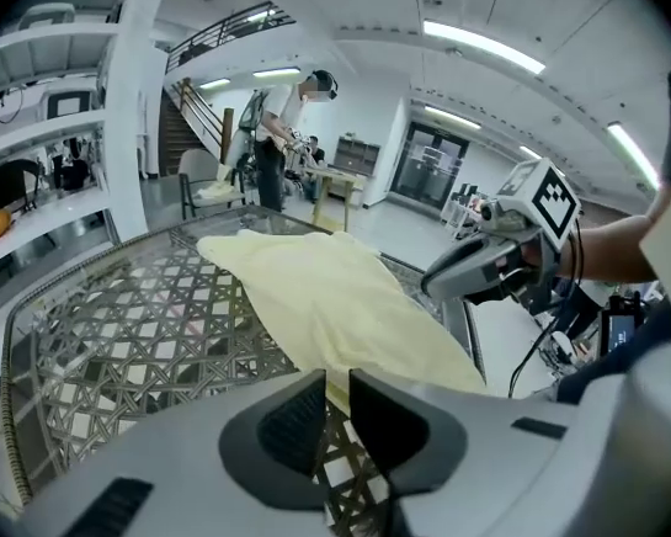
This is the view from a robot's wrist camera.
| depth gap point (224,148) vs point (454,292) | 9.9 feet |
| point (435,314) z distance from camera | 1.0 feet |
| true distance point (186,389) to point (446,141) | 20.9 feet |
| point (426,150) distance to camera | 14.9 feet |
